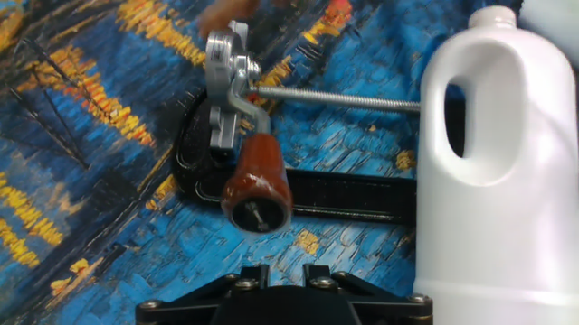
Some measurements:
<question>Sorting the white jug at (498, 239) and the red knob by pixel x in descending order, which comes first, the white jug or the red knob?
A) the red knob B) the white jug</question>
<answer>B</answer>
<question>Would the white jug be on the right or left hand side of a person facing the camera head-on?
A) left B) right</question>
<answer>A</answer>
